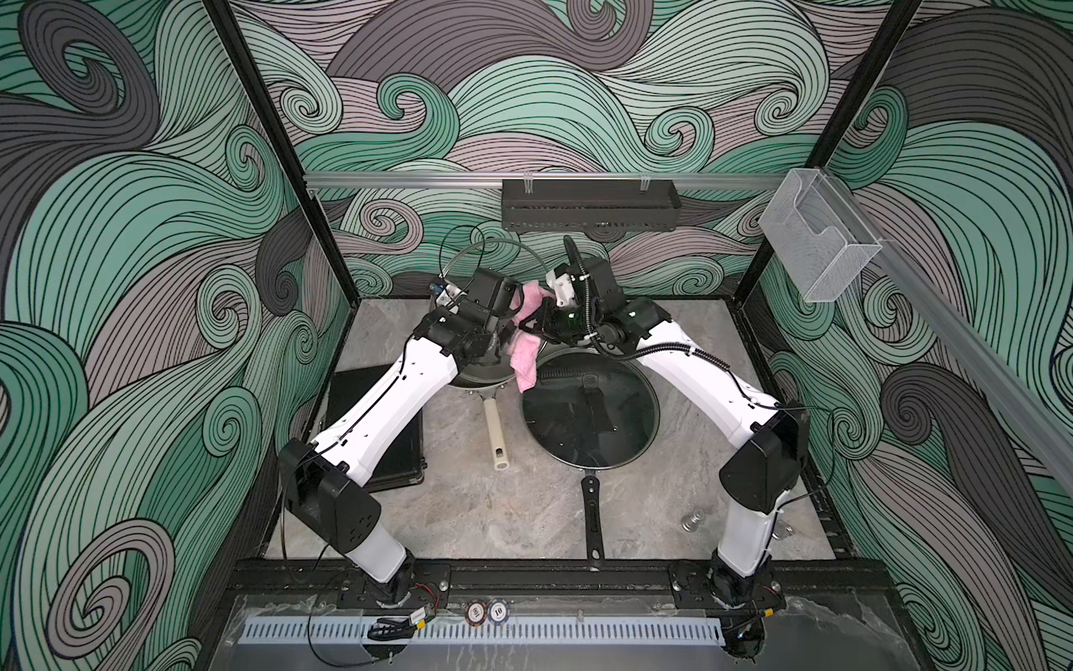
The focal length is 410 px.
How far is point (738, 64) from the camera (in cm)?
80.8
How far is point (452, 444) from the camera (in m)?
0.937
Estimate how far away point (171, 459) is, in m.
0.646
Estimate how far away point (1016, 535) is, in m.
0.574
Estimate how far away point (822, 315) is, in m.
0.941
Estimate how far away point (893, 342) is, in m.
0.763
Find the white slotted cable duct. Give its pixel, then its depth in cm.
(255, 632), 71.1 cm
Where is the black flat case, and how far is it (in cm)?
(402, 455), 49.4 cm
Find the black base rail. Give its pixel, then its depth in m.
(769, 581), 0.749 m
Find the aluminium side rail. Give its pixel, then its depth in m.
(1049, 428), 0.515 m
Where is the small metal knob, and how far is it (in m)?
(689, 523), 0.804 m
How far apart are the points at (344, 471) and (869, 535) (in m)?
0.986
